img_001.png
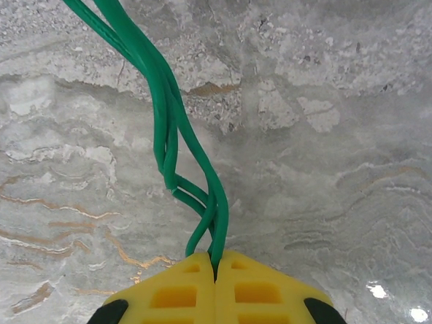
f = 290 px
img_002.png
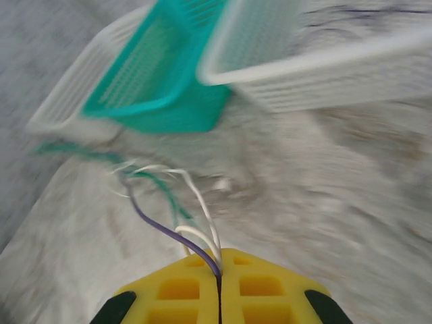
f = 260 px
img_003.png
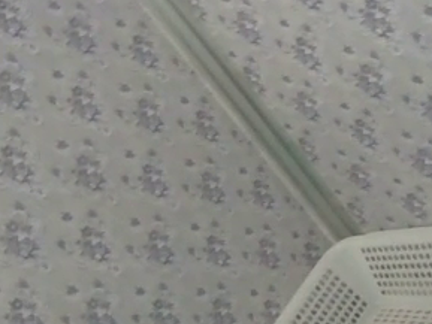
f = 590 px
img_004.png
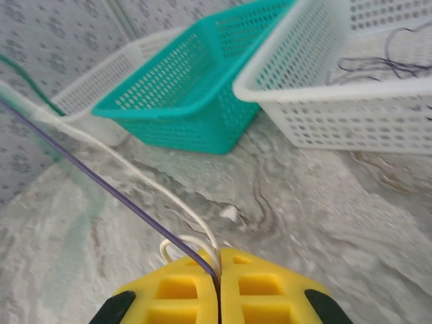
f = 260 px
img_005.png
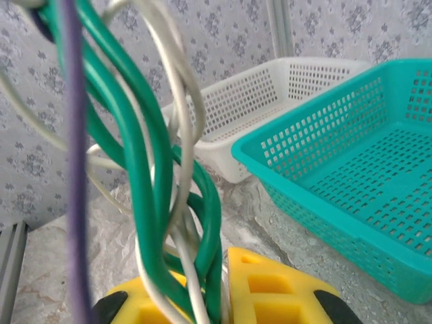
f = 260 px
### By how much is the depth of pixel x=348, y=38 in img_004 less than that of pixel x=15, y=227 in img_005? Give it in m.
0.09 m

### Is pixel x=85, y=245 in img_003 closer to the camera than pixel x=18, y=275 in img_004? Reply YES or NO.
NO

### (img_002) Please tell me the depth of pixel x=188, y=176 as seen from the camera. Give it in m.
0.37 m

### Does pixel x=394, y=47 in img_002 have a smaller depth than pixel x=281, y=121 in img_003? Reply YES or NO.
YES

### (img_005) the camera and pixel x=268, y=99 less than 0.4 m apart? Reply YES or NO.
NO

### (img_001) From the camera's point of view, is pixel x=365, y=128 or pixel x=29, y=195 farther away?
pixel x=29, y=195

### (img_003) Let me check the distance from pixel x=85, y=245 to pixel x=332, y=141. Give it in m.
0.36 m

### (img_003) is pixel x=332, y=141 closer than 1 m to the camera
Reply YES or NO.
YES

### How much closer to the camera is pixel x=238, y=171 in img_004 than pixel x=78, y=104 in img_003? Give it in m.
0.39 m

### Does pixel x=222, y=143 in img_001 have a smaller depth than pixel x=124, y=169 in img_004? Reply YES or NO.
YES

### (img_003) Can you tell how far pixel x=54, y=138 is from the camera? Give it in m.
0.71 m

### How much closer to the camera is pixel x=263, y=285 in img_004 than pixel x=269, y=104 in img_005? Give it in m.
0.59 m

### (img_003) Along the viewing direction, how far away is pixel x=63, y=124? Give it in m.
0.71 m

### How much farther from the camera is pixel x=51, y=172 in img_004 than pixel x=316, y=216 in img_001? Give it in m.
0.48 m

